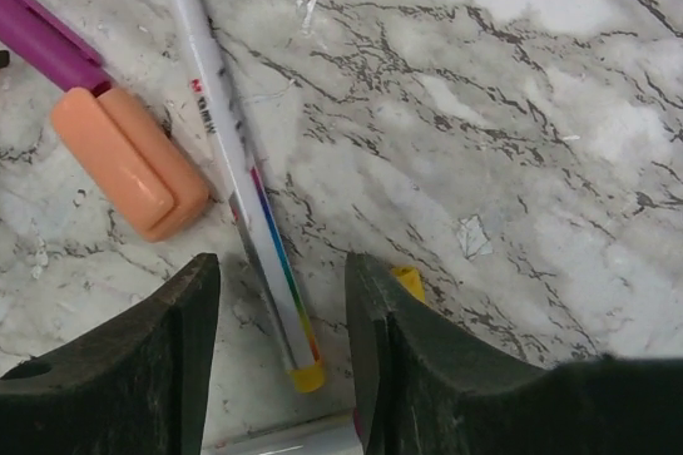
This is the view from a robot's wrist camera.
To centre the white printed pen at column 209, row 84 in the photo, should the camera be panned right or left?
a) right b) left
b) left
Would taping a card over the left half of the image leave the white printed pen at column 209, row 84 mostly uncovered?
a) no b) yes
a) no
